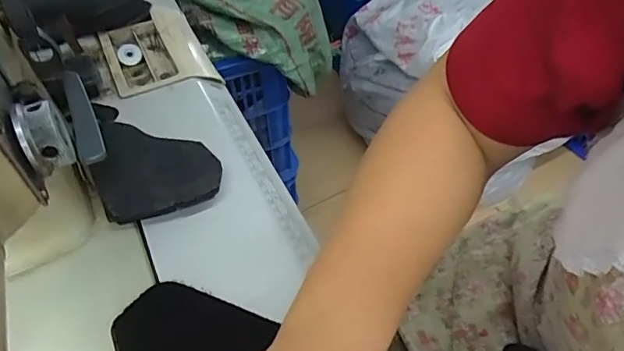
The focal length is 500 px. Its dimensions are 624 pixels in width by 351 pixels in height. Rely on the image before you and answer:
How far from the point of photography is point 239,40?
70.0cm

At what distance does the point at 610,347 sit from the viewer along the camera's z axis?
26.5cm

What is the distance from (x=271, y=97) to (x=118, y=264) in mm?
506

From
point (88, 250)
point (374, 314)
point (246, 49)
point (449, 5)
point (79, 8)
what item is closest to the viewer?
point (374, 314)

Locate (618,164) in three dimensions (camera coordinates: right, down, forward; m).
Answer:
(0.138, -0.005, 0.226)

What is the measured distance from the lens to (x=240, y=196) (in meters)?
0.411

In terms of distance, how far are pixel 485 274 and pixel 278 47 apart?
1.346 ft

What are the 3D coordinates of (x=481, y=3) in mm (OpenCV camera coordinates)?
(370, -375, 1092)

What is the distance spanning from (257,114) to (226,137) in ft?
1.257

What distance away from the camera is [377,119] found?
1.241 metres

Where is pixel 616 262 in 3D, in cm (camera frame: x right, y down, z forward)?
(13.0, 3.7, 21.4)

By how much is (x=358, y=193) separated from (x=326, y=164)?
3.199 ft

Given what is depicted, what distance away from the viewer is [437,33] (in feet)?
3.322

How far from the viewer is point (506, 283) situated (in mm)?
492

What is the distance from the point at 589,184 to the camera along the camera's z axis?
0.801 feet

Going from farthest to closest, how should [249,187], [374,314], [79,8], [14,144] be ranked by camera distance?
[79,8] → [249,187] → [374,314] → [14,144]

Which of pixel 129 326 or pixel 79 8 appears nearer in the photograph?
pixel 129 326

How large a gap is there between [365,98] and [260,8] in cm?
55.4

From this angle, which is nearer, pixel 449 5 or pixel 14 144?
pixel 14 144

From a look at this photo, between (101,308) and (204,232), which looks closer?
(101,308)

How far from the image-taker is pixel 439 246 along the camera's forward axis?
31.6cm

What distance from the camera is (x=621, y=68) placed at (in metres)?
0.243

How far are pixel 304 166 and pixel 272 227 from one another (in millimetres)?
881
